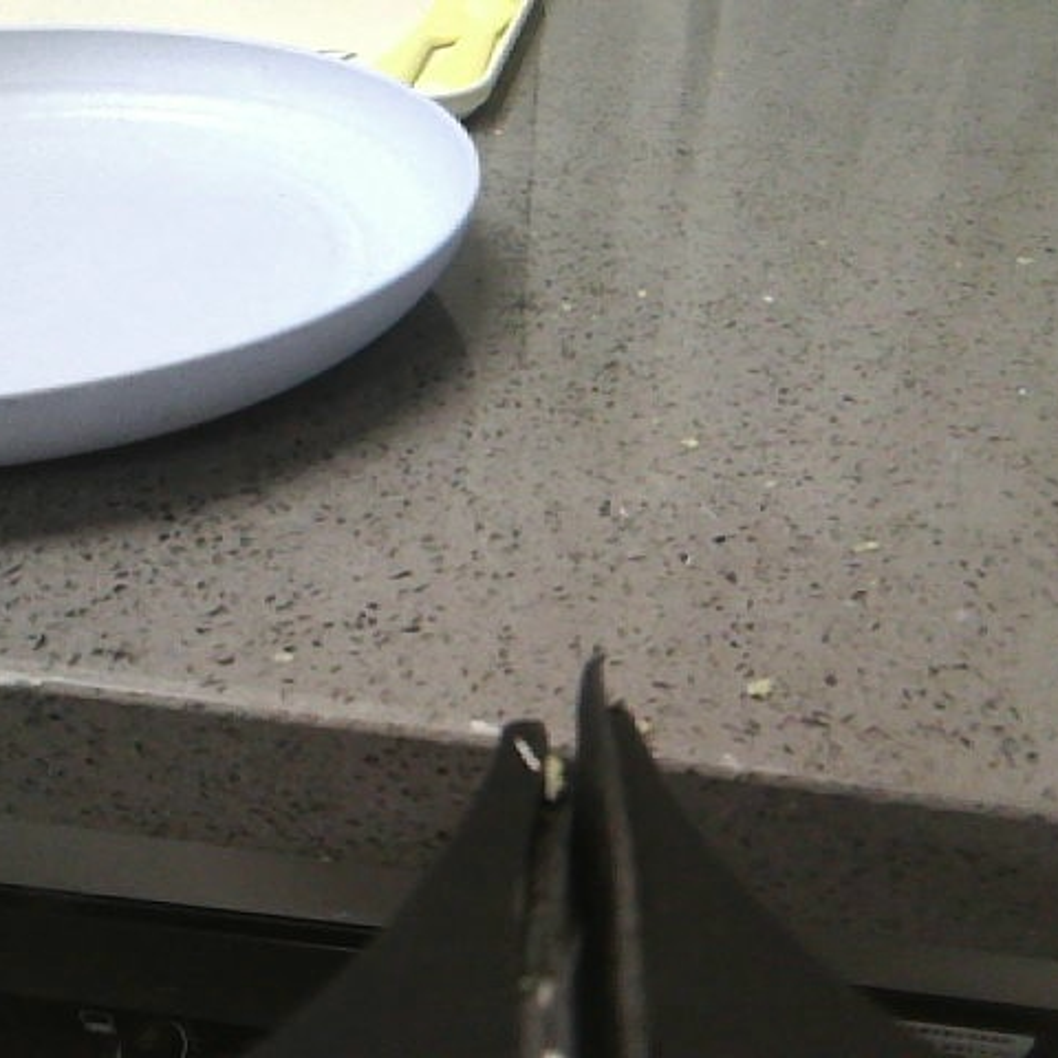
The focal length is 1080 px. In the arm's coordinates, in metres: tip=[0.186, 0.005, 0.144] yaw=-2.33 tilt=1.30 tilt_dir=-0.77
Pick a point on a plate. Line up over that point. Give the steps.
Plate: at (128, 232)
Spot straight below the gripper: (567, 990)
Offset right in the image ~ -0.117 m
Offset up in the image ~ 0.206 m
Image right, in the arm's axes = (cos(yaw), sin(yaw)) = (cos(-2.33), sin(-2.33)) = (-0.688, -0.725)
Image up, in the arm's axes = (-sin(yaw), cos(yaw)) = (0.725, -0.688)
Move = offset right * image right + offset up * image up = -0.117 * (-0.688, -0.725) + 0.206 * (0.725, -0.688) = (0.230, -0.057) m
Target = tip + move = (0.186, 0.005) + (0.230, -0.057) = (0.416, -0.052) m
Length of the move = sqrt(0.230**2 + (-0.057)**2) = 0.237 m
Lined up already (within 0.02 m)? 0.237 >= 0.02, so no
